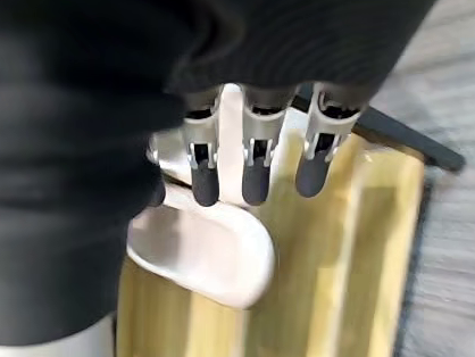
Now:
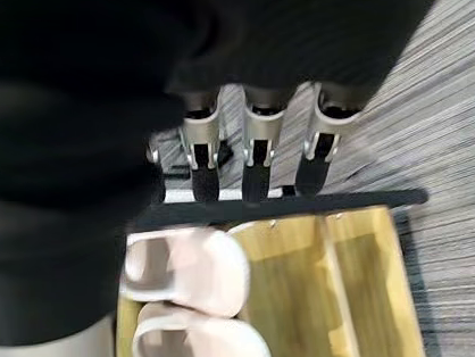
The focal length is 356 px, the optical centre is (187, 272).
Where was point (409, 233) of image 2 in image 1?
[428, 202]
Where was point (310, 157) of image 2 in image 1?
on the gripper
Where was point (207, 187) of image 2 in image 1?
on the gripper
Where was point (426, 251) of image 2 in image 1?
[437, 225]
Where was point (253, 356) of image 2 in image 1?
[254, 254]
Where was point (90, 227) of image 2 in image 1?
on the gripper
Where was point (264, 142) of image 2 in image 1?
on the gripper
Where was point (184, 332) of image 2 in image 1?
[180, 217]
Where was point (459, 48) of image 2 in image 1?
out of view
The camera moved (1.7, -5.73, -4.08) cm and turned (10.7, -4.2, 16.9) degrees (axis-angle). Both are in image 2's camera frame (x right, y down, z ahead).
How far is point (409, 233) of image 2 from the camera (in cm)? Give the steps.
In image 1: (428, 202)
Lens distortion: small
Corrected for the turn = (428, 202) rotated by (-10.7, 4.2, -16.9) degrees = (435, 195)
Shift in y = 195 - 233 = -38 px
Pixels from centre = 195 - 272 = -77 px
Depth = (focal length * move down - pixels from centre * move ahead) / shift = (356 * (-5.73) - (-77) * (-4.08)) / (-38) = (-2039.88 - 314.16) / (-38) = -2354.04 / (-38) = 61.9 cm
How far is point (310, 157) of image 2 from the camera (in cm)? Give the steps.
In image 1: it moves with the camera, so can't triangulate
Depth: about 17.6 cm
